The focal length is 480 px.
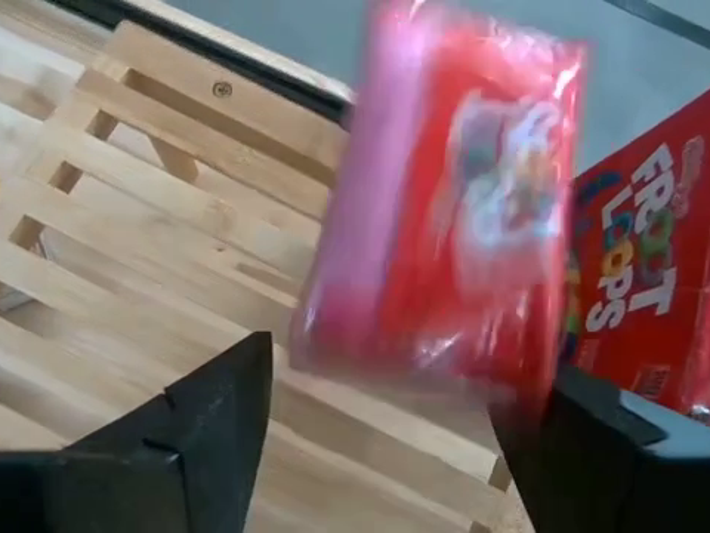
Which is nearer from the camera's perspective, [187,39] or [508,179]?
[508,179]

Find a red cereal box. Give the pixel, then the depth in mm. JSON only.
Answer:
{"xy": [445, 222], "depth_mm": 80}

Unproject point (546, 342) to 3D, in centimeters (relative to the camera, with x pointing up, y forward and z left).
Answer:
(-1.2, 7.7, -3.0)

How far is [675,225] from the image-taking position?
0.101m

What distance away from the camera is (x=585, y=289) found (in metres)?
0.125

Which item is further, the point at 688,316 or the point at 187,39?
the point at 187,39

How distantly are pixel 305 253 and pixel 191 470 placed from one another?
0.138 metres

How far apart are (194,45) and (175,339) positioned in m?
0.295

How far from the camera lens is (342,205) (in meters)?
0.082

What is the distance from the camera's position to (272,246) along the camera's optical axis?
0.635 feet

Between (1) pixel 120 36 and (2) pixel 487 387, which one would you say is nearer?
(2) pixel 487 387

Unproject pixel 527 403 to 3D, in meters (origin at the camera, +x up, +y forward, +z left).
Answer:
(-0.022, 0.079, -0.028)

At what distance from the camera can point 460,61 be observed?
0.087 metres

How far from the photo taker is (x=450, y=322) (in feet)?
0.253

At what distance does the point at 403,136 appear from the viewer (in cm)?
8.3

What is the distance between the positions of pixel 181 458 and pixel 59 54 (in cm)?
43.3

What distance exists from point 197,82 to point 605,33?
1679 mm

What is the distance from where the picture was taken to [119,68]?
0.202 meters
